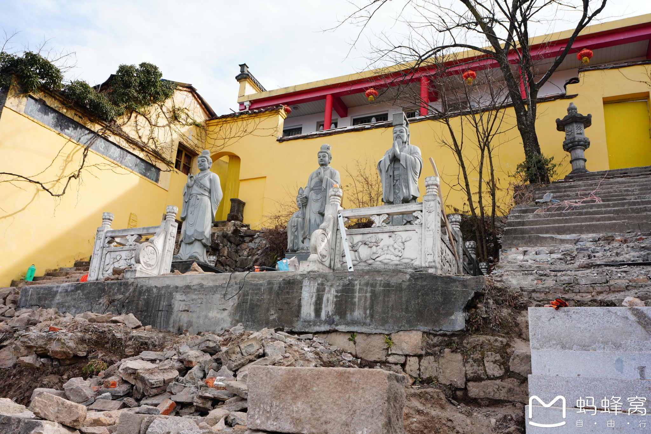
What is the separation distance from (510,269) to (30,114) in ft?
35.1

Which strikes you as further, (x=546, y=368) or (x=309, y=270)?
(x=309, y=270)

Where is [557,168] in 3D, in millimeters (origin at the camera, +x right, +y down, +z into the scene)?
(5974, -1245, 12070)

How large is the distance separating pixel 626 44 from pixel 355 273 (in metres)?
13.4

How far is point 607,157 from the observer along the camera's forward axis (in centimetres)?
1192

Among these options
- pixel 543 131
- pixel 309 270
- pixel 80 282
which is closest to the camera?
pixel 309 270

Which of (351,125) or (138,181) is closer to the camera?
(138,181)

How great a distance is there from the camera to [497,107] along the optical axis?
11.0m

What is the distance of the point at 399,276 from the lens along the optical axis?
523 cm

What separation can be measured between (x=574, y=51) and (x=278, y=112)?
30.4 ft

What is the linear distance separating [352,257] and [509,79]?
26.3 feet

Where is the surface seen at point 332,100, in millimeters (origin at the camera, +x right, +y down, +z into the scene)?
(237, -4050, 16266)

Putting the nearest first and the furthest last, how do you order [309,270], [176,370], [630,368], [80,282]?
[630,368]
[176,370]
[309,270]
[80,282]

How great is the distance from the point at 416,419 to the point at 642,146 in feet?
39.0

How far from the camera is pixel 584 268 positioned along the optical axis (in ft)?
20.7

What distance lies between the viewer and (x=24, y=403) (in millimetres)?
5137

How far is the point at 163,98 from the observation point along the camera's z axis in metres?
14.3

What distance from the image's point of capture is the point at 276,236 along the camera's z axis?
12875 mm

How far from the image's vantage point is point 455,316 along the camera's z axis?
488 centimetres

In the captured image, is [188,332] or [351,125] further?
[351,125]

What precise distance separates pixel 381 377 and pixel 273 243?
1045cm

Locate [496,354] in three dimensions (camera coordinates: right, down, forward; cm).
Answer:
(169, 136, 462)

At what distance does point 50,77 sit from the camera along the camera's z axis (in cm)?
1097
